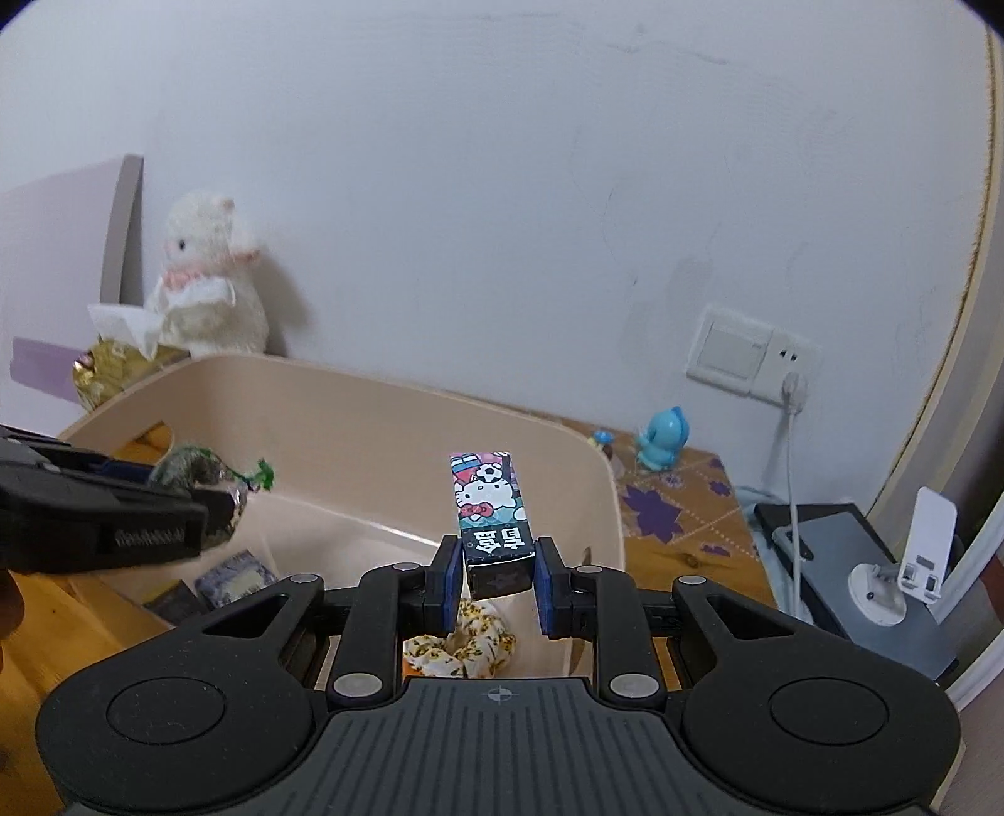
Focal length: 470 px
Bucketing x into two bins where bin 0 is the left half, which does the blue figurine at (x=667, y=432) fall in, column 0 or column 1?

column 1

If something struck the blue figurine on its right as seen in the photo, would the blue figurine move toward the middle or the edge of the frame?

the middle

